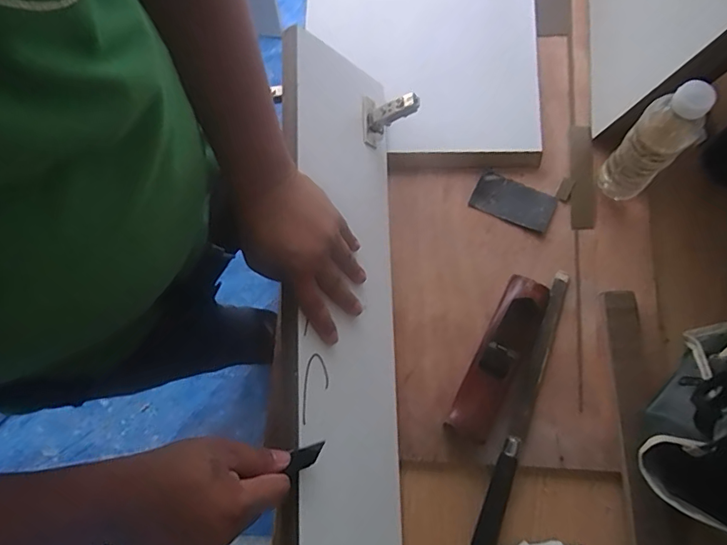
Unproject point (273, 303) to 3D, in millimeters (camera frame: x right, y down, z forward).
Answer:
(-225, 79, 1255)

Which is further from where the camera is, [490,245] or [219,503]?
[490,245]

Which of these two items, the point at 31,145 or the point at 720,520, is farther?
the point at 720,520

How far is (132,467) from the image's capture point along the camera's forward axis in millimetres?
358

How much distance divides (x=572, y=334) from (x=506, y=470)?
0.171m

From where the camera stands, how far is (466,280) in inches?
22.95

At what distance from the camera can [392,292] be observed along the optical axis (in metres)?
0.585

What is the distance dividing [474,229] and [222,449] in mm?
384

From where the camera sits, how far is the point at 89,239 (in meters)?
0.287

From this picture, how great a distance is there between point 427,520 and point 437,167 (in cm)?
42.0

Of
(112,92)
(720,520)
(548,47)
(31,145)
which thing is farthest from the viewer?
(548,47)

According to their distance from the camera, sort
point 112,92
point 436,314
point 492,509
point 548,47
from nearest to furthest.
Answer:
point 112,92, point 492,509, point 436,314, point 548,47

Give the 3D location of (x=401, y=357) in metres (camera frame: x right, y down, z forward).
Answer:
(0.046, 0.101, 0.581)

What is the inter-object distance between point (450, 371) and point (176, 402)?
85.0cm

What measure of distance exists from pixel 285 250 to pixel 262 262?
3.8cm

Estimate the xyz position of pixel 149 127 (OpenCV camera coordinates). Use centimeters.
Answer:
(-11.8, -8.1, 27.9)

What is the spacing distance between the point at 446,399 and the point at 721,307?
13.27 inches

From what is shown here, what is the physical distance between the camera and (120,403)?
3.906 ft

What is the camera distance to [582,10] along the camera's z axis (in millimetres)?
651

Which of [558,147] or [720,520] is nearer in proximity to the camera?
[720,520]

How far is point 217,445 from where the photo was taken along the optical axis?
376mm

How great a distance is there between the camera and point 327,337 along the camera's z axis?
0.467m

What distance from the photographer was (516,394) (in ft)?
1.773
